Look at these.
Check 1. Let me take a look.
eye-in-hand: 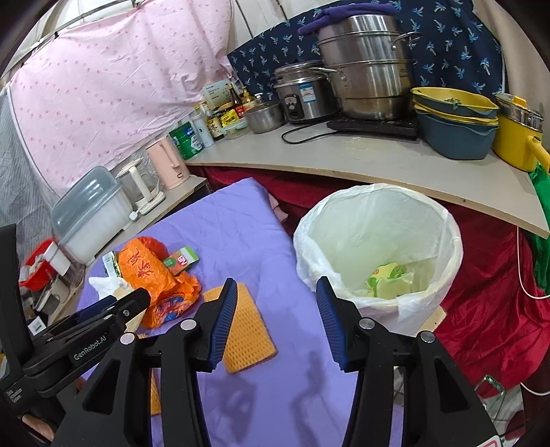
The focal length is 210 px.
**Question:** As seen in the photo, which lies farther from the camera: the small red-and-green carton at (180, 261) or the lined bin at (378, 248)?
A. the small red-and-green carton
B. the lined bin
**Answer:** B

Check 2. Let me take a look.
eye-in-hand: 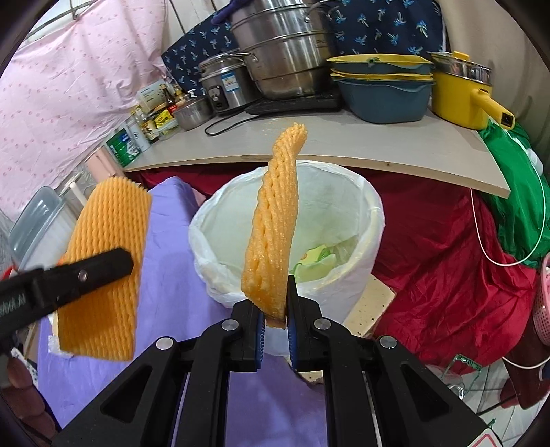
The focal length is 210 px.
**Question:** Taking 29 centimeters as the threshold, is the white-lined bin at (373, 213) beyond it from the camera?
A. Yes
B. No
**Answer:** B

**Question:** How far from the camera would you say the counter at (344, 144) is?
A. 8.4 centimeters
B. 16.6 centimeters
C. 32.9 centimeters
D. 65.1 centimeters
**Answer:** C

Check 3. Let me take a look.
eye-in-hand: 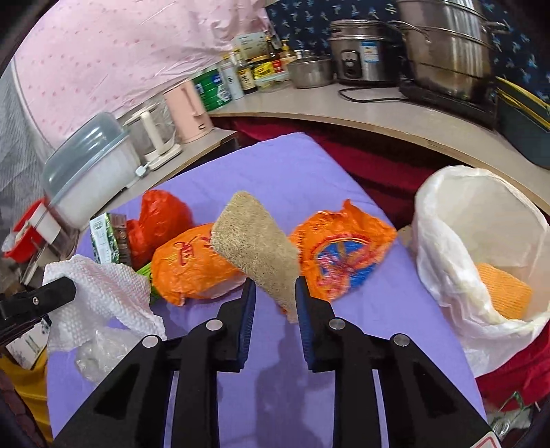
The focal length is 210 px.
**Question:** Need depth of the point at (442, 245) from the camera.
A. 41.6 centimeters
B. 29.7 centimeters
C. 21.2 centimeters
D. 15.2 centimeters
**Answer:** D

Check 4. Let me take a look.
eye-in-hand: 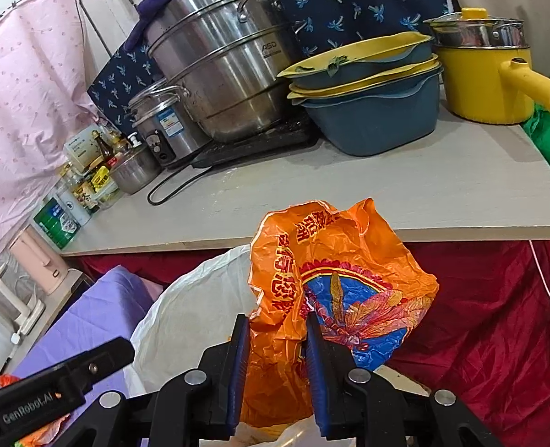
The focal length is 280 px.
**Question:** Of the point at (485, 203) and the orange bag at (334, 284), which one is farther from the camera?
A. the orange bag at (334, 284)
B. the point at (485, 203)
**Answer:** B

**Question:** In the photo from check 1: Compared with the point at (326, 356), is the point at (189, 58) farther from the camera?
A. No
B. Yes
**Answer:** B

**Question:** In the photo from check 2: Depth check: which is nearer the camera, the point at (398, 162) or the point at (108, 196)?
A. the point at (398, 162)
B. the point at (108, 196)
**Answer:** B

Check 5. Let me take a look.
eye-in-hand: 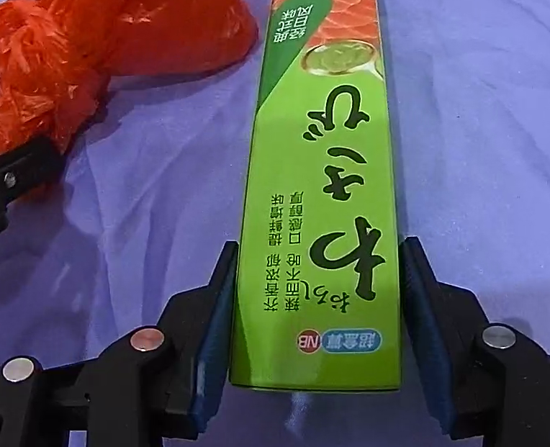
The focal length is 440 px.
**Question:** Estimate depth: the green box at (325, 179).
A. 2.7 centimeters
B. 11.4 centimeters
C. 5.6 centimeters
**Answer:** B

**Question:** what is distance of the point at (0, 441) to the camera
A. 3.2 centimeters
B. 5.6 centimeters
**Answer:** B

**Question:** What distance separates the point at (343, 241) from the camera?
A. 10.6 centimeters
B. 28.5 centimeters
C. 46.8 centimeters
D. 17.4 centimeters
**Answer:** A

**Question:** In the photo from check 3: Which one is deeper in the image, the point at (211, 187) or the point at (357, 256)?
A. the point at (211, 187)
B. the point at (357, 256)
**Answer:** A

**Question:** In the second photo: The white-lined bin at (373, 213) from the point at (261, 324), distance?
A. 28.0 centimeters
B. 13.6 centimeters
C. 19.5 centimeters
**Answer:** C

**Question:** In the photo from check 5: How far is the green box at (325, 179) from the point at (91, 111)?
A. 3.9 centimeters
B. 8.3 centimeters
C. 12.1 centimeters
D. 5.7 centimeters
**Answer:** C

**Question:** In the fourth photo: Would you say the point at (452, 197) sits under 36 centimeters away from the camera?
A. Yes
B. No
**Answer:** A

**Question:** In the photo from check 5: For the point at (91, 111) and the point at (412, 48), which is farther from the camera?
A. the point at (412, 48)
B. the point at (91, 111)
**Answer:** B

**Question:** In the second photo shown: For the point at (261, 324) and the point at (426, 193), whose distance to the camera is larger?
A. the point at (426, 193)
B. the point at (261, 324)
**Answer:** A

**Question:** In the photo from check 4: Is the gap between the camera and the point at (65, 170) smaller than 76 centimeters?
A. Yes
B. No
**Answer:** B

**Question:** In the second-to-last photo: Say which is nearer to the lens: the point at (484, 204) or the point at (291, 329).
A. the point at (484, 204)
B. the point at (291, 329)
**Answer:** B

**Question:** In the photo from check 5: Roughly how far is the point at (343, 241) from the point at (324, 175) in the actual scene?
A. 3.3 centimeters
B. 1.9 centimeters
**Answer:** B

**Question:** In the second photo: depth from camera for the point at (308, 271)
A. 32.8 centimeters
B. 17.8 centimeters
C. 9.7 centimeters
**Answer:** A

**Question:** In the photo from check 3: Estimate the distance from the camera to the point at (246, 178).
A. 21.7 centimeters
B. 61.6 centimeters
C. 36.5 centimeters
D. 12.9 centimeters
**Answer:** C

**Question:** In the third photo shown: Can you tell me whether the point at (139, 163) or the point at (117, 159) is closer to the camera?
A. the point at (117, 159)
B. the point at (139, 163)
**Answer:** A

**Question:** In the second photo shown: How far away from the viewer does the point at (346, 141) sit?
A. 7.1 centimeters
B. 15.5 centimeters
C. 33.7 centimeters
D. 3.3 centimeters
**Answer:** C

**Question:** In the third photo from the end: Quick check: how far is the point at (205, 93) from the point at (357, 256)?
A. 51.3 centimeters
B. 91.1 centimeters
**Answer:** B

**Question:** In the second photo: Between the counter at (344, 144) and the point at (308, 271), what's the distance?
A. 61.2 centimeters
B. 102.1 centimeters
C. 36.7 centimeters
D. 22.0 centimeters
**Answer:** D

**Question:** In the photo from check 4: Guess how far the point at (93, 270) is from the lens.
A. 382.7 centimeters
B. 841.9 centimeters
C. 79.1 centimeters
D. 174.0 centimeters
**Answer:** C

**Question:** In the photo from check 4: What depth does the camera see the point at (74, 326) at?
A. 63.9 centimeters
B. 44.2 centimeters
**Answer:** B

